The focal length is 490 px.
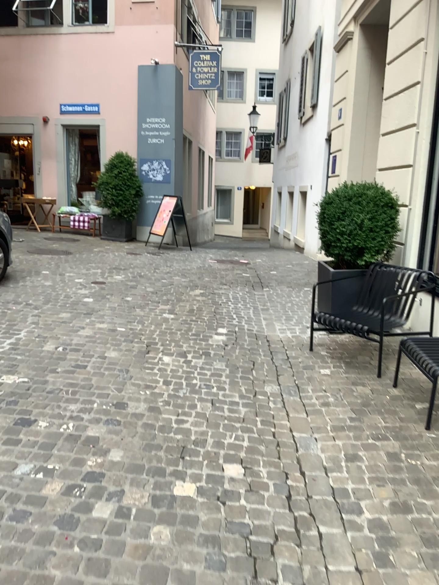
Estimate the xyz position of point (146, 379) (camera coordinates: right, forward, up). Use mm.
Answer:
(-507, 3436, -654)

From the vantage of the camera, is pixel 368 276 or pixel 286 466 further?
pixel 368 276

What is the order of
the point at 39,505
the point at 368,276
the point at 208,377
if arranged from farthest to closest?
the point at 368,276
the point at 208,377
the point at 39,505

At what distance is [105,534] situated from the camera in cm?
197

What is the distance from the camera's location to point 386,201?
4.39m

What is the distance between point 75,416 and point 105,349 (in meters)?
1.06

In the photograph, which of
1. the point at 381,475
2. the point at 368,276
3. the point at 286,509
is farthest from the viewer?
the point at 368,276

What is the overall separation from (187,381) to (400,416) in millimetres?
1427

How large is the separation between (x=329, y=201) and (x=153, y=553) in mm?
3517

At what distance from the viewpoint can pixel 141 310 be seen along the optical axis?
195 inches

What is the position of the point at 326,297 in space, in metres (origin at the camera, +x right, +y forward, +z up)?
(1.01, 4.55, -0.10)

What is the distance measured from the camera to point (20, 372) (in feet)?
11.0

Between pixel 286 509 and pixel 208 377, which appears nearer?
pixel 286 509

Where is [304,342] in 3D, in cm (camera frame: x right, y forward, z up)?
(78, 445, -52)

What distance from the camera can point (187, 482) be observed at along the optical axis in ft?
7.75

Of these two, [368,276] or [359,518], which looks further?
[368,276]

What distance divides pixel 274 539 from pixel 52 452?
117cm

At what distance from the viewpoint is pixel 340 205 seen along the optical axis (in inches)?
178

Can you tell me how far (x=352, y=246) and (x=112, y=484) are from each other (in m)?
3.09

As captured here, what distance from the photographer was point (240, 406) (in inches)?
126

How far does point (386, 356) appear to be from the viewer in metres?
4.02

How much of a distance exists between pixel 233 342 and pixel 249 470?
186 cm

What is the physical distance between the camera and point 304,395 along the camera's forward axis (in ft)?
11.2
